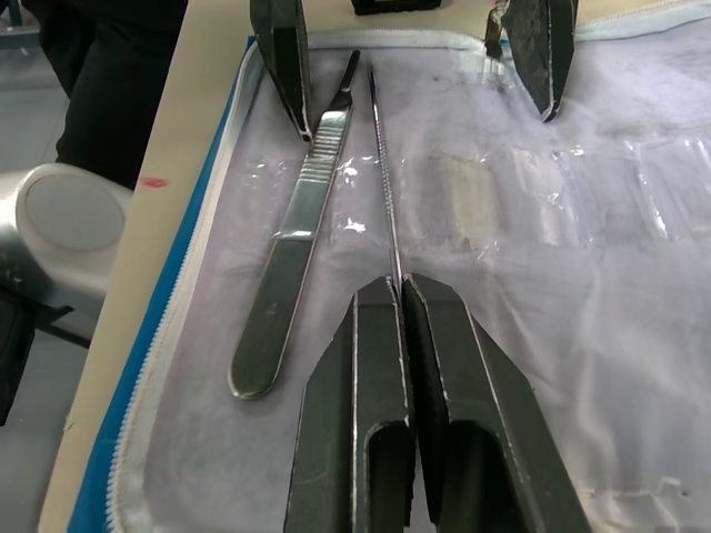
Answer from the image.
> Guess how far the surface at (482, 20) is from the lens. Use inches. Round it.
7 inches or so.
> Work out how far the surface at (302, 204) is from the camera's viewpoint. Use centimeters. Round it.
That's 12 centimeters.
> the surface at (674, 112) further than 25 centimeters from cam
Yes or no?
No
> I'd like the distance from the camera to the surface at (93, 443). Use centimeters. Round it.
Around 9 centimeters.
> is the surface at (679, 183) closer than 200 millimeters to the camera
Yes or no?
Yes
